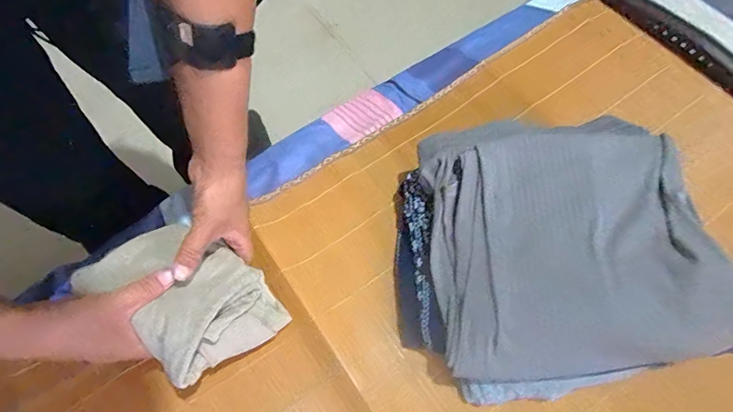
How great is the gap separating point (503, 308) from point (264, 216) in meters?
0.308

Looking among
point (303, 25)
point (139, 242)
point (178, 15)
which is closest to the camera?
point (178, 15)

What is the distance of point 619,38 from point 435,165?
1.467 ft

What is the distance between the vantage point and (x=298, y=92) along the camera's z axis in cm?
130.7

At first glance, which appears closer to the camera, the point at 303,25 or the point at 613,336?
the point at 613,336

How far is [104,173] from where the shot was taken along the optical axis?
2.153 feet

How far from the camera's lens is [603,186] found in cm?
43.9

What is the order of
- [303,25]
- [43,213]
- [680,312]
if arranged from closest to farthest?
[680,312] → [43,213] → [303,25]

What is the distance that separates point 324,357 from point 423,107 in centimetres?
38.7

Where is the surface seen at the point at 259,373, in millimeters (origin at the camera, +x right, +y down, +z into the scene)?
(-125, 194, 470)

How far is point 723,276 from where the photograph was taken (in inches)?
15.30

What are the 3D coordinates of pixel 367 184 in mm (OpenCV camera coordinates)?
(1, -29, 575)

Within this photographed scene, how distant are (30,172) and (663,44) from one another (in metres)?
0.985

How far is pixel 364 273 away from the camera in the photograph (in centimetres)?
52.0

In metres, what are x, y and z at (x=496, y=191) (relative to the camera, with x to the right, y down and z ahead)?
(0.141, -0.016, 0.454)

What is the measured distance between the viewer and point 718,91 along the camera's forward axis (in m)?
0.631

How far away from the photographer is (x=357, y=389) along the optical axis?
448 millimetres

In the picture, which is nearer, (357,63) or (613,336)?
(613,336)

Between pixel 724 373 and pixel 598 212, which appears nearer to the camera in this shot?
pixel 598 212

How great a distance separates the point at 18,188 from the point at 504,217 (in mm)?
643

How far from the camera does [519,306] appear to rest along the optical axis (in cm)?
42.7

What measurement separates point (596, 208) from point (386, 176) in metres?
0.261

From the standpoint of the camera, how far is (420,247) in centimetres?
49.8
